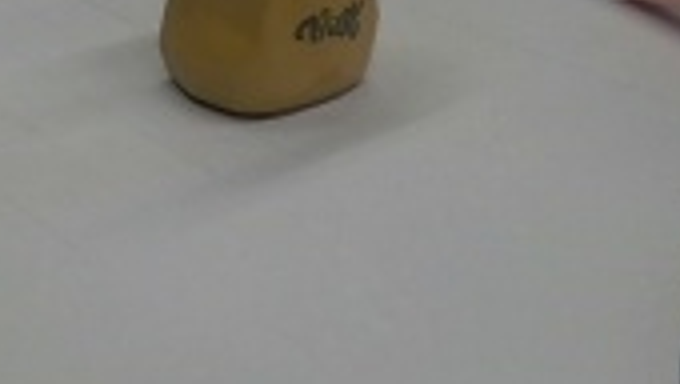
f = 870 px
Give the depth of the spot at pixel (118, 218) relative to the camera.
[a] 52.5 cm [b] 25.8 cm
b
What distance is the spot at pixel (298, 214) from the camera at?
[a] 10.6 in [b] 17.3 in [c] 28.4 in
a
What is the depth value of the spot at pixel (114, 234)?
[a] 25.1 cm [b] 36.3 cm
a
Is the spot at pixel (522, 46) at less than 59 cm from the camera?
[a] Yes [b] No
a
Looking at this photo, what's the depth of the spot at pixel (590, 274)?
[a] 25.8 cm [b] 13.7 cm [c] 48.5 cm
a
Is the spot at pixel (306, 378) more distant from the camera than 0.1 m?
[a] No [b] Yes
b
